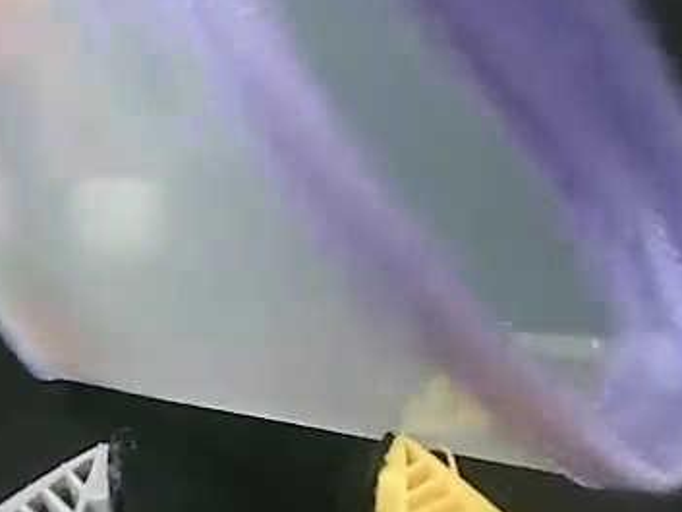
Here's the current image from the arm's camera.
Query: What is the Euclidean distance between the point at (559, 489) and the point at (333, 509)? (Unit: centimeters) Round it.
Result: 6 centimeters
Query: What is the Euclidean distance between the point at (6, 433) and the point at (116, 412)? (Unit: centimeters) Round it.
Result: 3 centimeters
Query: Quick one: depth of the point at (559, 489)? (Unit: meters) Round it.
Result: 0.25 meters
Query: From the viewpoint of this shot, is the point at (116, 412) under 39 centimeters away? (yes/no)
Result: yes
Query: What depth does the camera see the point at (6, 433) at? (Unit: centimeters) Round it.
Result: 26 centimeters
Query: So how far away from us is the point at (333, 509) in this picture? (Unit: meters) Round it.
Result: 0.25 meters
